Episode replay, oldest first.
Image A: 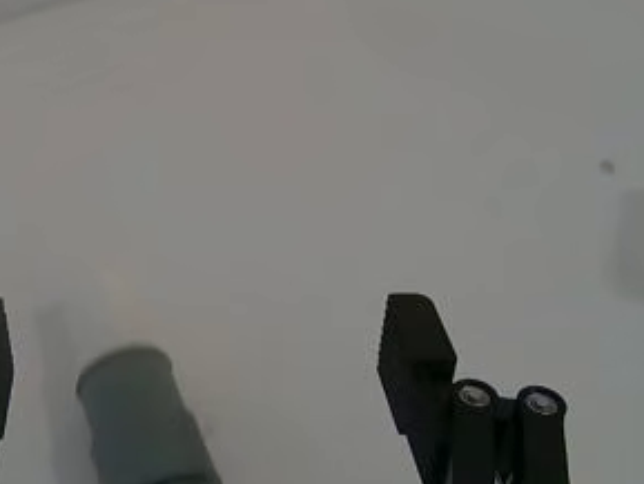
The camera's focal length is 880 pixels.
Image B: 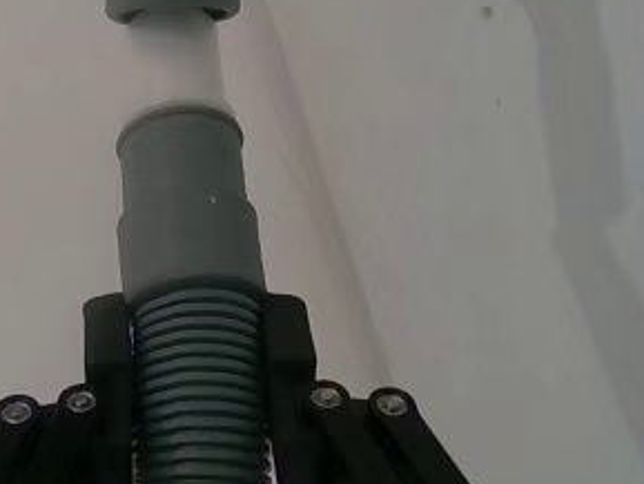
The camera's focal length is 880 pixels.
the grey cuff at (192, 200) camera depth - 0.152 m.
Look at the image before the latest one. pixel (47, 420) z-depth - 0.222 m.
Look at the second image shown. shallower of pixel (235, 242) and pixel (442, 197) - Pixel (235, 242).
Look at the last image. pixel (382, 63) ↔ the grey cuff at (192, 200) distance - 0.190 m.
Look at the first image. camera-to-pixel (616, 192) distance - 0.313 m.
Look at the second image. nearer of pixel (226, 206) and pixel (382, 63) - Pixel (226, 206).
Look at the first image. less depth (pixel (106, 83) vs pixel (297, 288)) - Pixel (297, 288).
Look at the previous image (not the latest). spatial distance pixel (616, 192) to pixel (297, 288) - 0.120 m.
